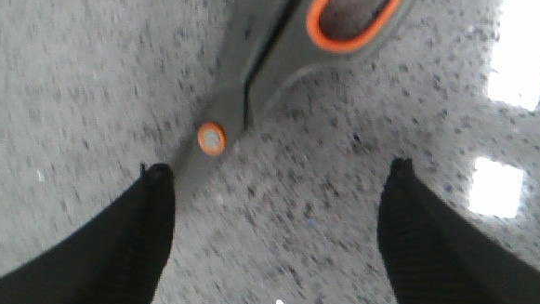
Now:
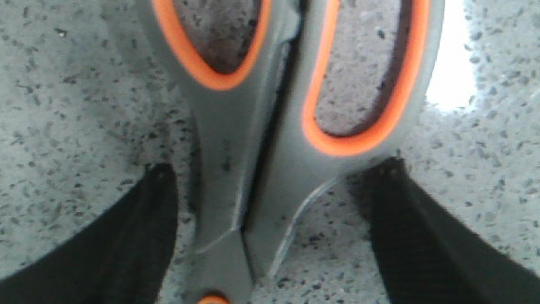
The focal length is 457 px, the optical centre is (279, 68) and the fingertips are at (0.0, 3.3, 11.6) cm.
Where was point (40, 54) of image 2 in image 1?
out of view
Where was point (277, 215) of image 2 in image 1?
[272, 79]
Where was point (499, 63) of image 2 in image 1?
[468, 19]
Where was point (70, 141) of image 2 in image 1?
out of view
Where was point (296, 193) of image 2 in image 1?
[289, 67]
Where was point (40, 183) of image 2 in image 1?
[123, 16]
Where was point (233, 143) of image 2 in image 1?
[256, 20]
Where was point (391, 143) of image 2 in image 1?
[368, 56]
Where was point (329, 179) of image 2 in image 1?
[314, 65]
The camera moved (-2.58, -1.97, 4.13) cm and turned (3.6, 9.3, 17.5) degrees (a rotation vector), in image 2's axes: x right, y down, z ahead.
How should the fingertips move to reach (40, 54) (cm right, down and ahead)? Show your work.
In image 1: out of view, so can't triangulate
Estimated depth ≈ 12.9 cm
Right of the camera = (x − centre x) × depth / focal length = (40 − 279) × 12.9 / 457 = -6.7 cm
Down from the camera = (y − centre y) × depth / focal length = (54 − 68) × 12.9 / 457 = -0.4 cm
From the fingertips = (right, down, depth) − fingertips = (-6.7, -0.4, 12.9) − (0.0, 3.3, 11.6) = (-6.7, -3.7, 1.3) cm
Between the fingers? no
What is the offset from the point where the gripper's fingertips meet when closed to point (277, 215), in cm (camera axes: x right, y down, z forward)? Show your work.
In image 1: (272, 79)
Lens distortion: small
With the camera's turn undone = (272, 79) rotated by (-3.6, -9.3, -17.5) degrees = (206, 121)
Parallax in y = 121 − 215 = -94 px
Pixels from centre = 121 − 68 = 53 px
Depth = (focal length × move down − pixels from centre × move ahead) / parallax = (457 × (-1.97) − 53 × 4.13) / (-94) = (-900.29 − 218.89) / (-94) = -1119.18 / (-94) = 11.9 cm
Right of the camera = (x − centre x) × depth / focal length = (277 − 279) × 11.9 / 457 = -0.1 cm
Down from the camera = (y − centre y) × depth / focal length = (215 − 68) × 11.9 / 457 = 3.8 cm
From the fingertips = (right, down, depth) − fingertips = (-0.1, 3.8, 11.9) − (0.0, 3.3, 11.6) = (-0.1, 0.5, 0.3) cm
Between the fingers? yes
